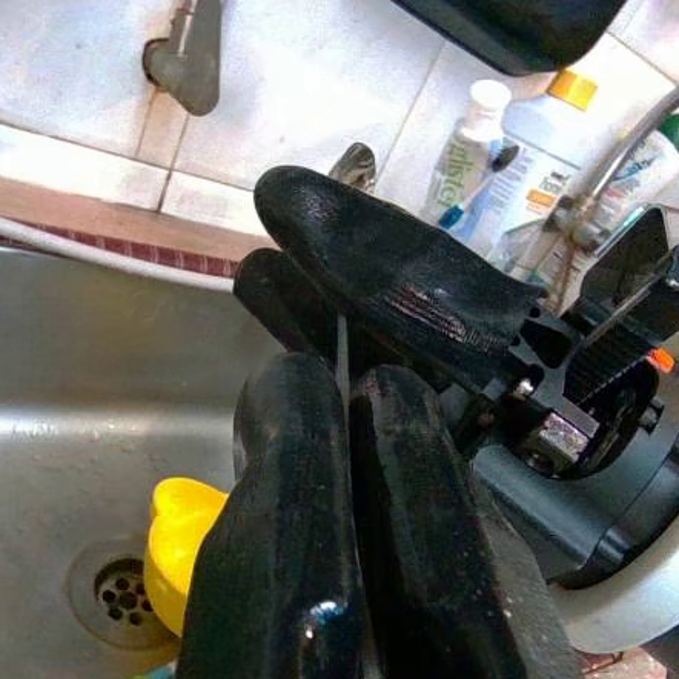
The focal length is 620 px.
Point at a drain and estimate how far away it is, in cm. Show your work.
Pixel: (105, 582)
Opposite edges: (92, 546), (134, 648)
Apparent size = √((134 − 92)² + (648 − 546)²) = 110 px
True size ≈ 7.2 cm
Depth = focal length × true size ÷ apparent size = 620 × 7.2 ÷ 110 = 40.6 cm
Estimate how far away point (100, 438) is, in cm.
47.3
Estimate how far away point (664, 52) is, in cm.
59.7
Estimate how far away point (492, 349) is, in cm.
11.8
